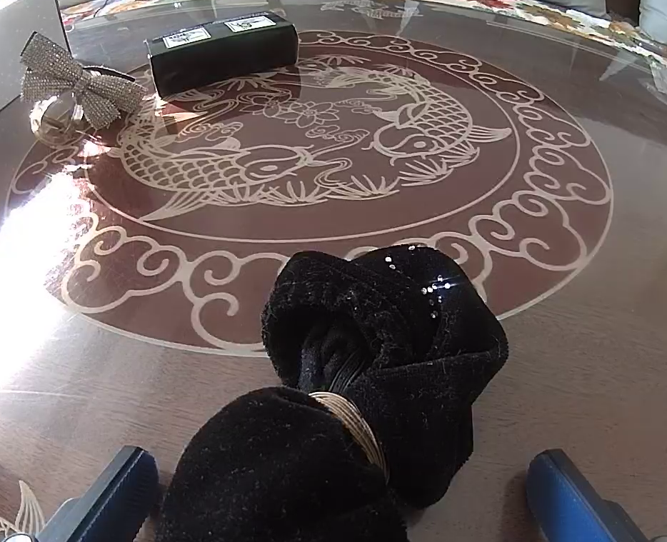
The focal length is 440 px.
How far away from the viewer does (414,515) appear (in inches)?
3.96

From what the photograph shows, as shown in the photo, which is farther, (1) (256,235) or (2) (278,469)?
(1) (256,235)

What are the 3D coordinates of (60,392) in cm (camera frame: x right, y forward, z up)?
(-9.4, 12.5, -3.9)

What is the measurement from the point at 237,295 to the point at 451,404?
0.087 metres

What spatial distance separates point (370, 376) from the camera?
0.307ft

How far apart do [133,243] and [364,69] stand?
0.677 ft

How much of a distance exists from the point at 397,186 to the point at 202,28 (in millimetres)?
207

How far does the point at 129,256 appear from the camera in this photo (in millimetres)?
167

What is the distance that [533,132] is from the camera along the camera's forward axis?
23.6cm

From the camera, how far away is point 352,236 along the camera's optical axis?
17.1 cm

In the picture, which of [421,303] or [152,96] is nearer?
[421,303]

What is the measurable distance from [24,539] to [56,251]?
14.4 centimetres

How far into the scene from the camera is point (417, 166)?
0.205 meters

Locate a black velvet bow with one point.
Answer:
(331,448)

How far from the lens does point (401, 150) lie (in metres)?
0.214

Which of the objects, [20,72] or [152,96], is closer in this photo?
[152,96]

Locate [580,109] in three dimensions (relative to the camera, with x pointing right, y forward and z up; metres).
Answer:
(0.177, 0.269, 0.123)

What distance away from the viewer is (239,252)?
166mm
